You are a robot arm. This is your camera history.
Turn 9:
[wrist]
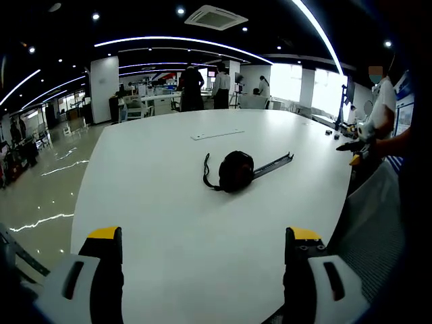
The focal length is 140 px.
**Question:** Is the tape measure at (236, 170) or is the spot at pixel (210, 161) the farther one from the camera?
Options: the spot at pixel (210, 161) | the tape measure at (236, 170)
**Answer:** the spot at pixel (210, 161)

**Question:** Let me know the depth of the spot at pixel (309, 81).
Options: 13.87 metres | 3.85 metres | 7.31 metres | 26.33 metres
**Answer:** 3.85 metres

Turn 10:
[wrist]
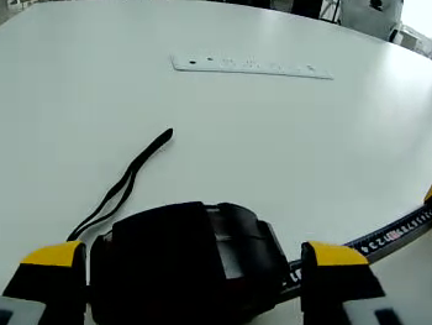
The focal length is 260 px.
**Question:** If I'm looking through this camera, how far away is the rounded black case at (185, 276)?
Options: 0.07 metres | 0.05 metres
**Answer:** 0.07 metres

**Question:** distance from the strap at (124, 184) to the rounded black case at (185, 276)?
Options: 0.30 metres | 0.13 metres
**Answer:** 0.13 metres

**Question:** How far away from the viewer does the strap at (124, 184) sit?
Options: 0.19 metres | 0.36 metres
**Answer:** 0.19 metres

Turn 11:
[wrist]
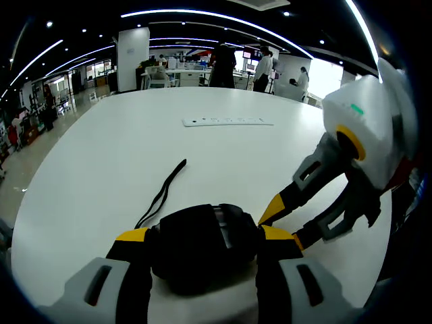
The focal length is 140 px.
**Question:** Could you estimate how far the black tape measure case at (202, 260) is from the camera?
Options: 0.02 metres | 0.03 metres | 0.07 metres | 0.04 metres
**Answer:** 0.07 metres

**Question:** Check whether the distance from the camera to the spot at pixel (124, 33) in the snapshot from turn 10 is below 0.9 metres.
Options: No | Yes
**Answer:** Yes

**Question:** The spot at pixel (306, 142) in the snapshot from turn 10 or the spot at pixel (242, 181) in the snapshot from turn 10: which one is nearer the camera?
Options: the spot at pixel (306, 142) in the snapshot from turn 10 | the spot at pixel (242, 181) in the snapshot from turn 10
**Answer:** the spot at pixel (242, 181) in the snapshot from turn 10

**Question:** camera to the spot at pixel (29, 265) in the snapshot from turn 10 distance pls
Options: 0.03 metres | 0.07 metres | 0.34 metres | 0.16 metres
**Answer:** 0.07 metres

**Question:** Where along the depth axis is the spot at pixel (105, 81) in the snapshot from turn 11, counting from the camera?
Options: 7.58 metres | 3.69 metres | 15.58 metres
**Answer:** 3.69 metres

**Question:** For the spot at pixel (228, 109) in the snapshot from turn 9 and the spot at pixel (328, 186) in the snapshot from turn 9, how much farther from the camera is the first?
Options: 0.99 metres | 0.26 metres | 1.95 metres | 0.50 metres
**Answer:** 0.99 metres

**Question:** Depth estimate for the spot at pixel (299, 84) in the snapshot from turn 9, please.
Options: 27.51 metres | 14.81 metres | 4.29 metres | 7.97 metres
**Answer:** 4.29 metres

